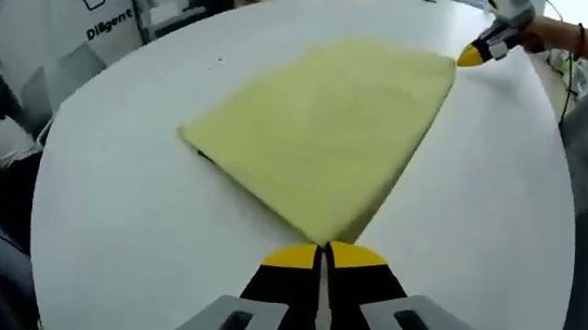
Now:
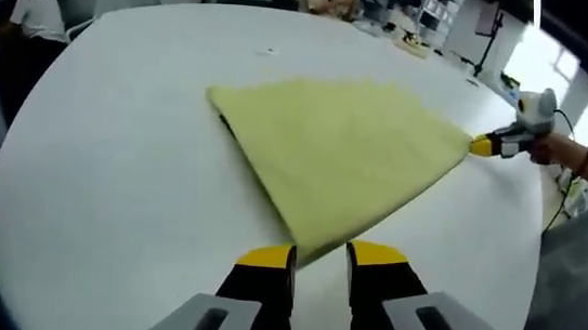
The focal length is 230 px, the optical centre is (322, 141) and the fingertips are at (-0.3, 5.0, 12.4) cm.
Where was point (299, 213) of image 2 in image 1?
[305, 212]
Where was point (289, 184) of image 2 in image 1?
[285, 189]
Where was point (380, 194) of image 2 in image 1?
[383, 156]
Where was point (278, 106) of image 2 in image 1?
[249, 114]
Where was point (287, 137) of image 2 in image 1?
[269, 142]
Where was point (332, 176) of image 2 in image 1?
[329, 161]
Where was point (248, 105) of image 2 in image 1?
[220, 128]
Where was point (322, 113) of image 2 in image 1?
[294, 100]
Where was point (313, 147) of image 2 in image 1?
[298, 140]
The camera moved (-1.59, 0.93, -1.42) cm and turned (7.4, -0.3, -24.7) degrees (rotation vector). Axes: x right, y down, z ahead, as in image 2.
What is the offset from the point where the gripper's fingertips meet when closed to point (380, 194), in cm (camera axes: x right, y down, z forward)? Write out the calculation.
Match in image 1: (383, 156)
Lens distortion: too large to triangulate
Depth ≈ 20.7 cm
Right of the camera ≈ 5.5 cm
Down from the camera ≈ 4.9 cm
Offset = (right, down, depth) - fingertips = (5.5, 4.9, 20.7) - (-0.3, 5.0, 12.4) = (5.8, -0.1, 8.3) cm
Between the fingers? no
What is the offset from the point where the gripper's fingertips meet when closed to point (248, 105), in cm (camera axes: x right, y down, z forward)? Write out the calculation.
Match in image 1: (220, 128)
Lens distortion: too large to triangulate
Depth ≈ 24.7 cm
Right of the camera ≈ -8.3 cm
Down from the camera ≈ -4.1 cm
Offset = (right, down, depth) - fingertips = (-8.3, -4.1, 24.7) - (-0.3, 5.0, 12.4) = (-8.0, -9.1, 12.3) cm
Between the fingers? no
